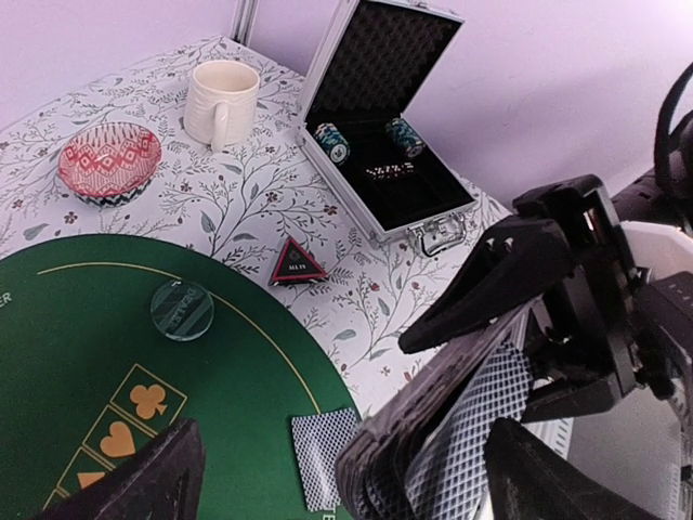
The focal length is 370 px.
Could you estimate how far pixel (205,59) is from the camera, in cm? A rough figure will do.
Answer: 58 cm or so.
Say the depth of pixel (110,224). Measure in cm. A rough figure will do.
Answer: It's about 34 cm away.
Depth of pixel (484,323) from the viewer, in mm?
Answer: About 130 mm.
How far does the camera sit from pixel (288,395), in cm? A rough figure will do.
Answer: Its depth is about 31 cm.
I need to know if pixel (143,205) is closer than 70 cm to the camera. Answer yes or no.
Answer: yes
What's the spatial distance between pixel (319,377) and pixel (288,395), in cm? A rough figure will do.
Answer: About 4 cm apart.
